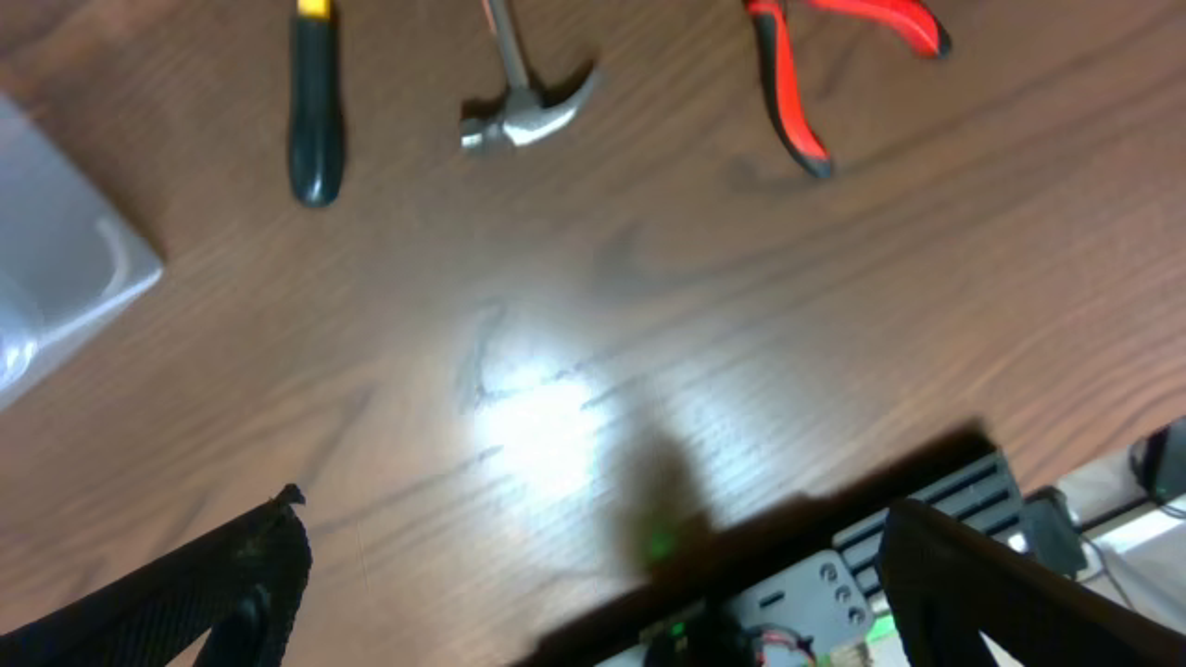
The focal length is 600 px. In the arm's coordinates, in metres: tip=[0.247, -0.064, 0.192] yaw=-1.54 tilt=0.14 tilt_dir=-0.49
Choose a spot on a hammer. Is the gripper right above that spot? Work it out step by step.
Hammer: at (525, 121)
Going straight down, the gripper lands at: (560, 271)
Gap right in the picture ~ -0.015 m
Gap up in the picture ~ 0.069 m
Picture right, in the arm's axes = (cos(yaw), sin(yaw)) = (cos(-1.54), sin(-1.54)) = (0.031, -1.000)
Picture up, in the arm's axes = (-sin(yaw), cos(yaw)) = (1.000, 0.031)
Move = gap right * picture right + gap up * picture up = -0.015 * (0.031, -1.000) + 0.069 * (1.000, 0.031) = (0.069, 0.017) m
Goal = tip + move = (0.247, -0.064) + (0.069, 0.017) = (0.316, -0.047) m
Distance to move = sqrt(0.069**2 + 0.017**2) = 0.071 m
Lined up (within 0.02 m)? 0.071 >= 0.02, so no
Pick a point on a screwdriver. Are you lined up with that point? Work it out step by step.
Screwdriver: at (315, 130)
Going straight down, the gripper lands at: (560, 271)
Gap right in the picture ~ -0.104 m
Gap up in the picture ~ 0.066 m
Picture right, in the arm's axes = (cos(yaw), sin(yaw)) = (cos(-1.54), sin(-1.54)) = (0.031, -1.000)
Picture up, in the arm's axes = (-sin(yaw), cos(yaw)) = (1.000, 0.031)
Move = gap right * picture right + gap up * picture up = -0.104 * (0.031, -1.000) + 0.066 * (1.000, 0.031) = (0.063, 0.106) m
Goal = tip + move = (0.247, -0.064) + (0.063, 0.106) = (0.310, 0.042) m
Distance to move = sqrt(0.063**2 + 0.106**2) = 0.123 m
Lined up (within 0.02 m)? 0.123 >= 0.02, so no
